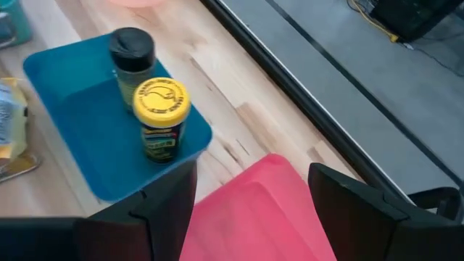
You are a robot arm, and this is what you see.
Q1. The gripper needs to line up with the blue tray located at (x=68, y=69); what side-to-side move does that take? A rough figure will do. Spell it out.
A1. eight inches to the left

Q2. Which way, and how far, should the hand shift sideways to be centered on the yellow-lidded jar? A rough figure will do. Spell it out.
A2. three inches to the left

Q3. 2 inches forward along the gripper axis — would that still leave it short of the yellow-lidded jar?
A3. yes

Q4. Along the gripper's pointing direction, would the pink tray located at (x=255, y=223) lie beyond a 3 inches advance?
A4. yes

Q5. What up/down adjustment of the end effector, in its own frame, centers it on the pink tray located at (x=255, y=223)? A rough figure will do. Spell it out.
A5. six inches down

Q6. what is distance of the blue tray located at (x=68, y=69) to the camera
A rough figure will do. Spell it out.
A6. eleven inches

